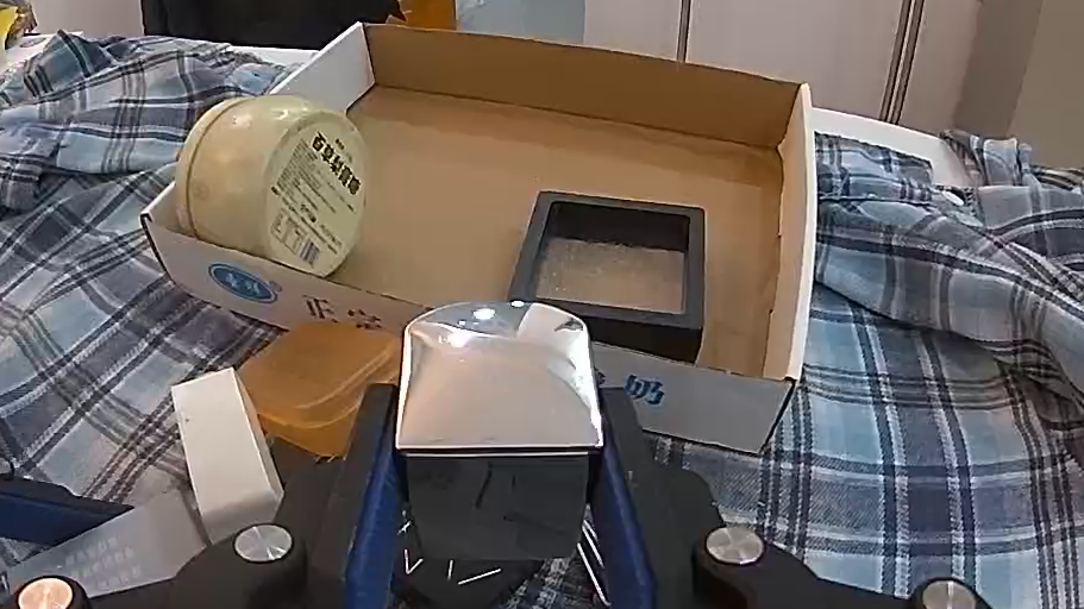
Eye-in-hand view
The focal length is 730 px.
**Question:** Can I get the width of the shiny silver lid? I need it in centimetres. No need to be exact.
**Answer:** 3 centimetres

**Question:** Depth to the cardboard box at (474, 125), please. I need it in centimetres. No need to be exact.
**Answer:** 37 centimetres

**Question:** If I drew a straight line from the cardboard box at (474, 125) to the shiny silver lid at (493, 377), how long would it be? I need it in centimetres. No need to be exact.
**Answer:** 27 centimetres

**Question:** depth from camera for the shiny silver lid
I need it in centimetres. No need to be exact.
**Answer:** 11 centimetres

